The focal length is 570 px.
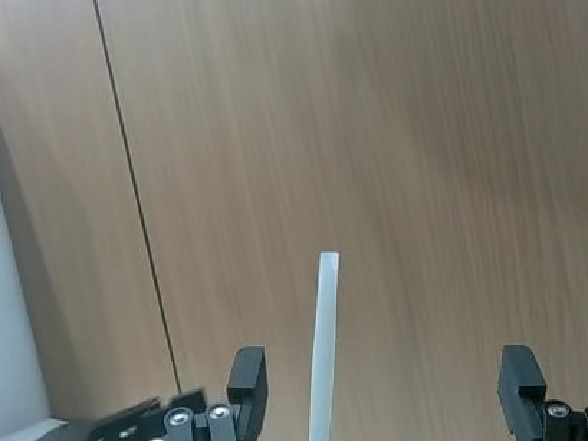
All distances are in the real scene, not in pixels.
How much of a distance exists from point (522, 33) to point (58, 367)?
689mm

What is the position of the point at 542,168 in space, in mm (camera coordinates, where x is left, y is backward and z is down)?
(-138, -305, -29)

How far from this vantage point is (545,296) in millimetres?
315

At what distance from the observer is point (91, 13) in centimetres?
57.6

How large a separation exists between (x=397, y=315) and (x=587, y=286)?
5.07 inches

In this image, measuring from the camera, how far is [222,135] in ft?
1.558

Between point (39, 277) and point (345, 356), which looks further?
point (39, 277)

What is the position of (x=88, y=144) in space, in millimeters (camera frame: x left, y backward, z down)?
(213, -616, -79)

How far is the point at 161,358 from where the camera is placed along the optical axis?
0.589m

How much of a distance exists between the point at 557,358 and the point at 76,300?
1.817 feet

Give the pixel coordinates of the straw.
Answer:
(319, 362)

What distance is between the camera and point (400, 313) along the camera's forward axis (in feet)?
1.261

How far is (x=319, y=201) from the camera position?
0.415 meters

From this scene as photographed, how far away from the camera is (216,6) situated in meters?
0.457

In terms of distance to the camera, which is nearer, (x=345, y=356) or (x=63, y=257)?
(x=345, y=356)

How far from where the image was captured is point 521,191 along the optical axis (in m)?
0.315

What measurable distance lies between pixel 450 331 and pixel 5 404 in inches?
25.23

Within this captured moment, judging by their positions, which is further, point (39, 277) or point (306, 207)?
point (39, 277)
